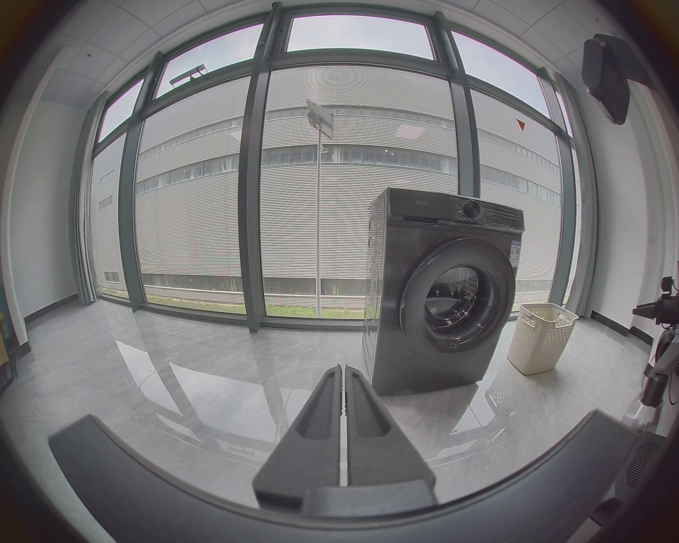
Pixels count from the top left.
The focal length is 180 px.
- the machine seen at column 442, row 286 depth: 629 millimetres
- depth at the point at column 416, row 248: 545 millimetres
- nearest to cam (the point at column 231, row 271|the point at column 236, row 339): the point at column 236, row 339
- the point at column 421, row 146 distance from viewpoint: 1047 millimetres
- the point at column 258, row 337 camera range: 1135 millimetres
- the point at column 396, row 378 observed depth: 663 millimetres
